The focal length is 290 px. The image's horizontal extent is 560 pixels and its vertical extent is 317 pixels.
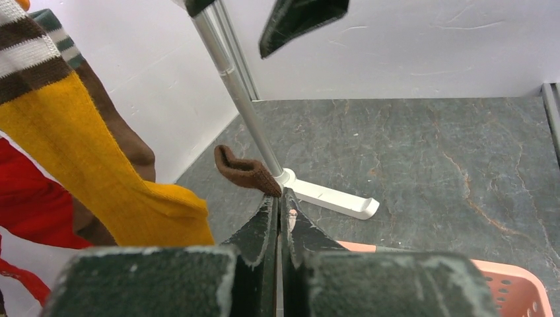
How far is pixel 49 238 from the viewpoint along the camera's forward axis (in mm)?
377

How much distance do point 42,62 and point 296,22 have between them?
15.4cm

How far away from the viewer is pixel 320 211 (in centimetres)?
49.0

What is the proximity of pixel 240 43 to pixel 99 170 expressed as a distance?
0.714m

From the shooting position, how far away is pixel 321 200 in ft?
1.598

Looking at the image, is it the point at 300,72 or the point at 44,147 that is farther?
the point at 300,72

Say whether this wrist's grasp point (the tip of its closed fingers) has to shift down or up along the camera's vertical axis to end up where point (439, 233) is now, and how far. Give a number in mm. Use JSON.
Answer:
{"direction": "down", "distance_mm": 87}

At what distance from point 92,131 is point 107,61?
49.4 centimetres

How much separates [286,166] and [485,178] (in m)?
0.353

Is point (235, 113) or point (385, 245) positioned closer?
point (385, 245)

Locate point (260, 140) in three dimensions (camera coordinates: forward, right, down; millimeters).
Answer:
(471, -40, -30)

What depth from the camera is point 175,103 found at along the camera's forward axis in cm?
69.9

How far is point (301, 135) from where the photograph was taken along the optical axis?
683 mm

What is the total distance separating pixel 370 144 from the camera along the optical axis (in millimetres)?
588

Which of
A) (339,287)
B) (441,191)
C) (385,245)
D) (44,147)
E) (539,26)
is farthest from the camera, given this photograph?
(539,26)

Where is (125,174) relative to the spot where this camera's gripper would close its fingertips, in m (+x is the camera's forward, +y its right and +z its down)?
(0.034, -0.101, -0.009)

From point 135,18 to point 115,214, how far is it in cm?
54.0

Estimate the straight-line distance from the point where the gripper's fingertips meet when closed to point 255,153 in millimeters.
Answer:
534

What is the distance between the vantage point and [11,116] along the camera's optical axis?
170mm

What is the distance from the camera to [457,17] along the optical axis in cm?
56.0

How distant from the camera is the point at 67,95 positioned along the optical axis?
0.156m

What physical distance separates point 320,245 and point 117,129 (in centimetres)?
32.6

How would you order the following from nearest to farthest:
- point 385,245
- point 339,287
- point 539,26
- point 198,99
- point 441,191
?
point 339,287
point 385,245
point 441,191
point 539,26
point 198,99

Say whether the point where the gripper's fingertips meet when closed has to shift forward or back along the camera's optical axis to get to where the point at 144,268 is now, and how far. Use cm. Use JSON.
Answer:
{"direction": "back", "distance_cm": 11.7}

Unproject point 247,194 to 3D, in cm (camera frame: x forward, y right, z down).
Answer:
(57.6, -7.5, 7.1)

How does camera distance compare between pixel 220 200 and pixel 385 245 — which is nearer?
pixel 385 245

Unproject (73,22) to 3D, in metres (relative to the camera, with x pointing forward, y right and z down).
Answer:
(0.507, -0.379, -0.245)
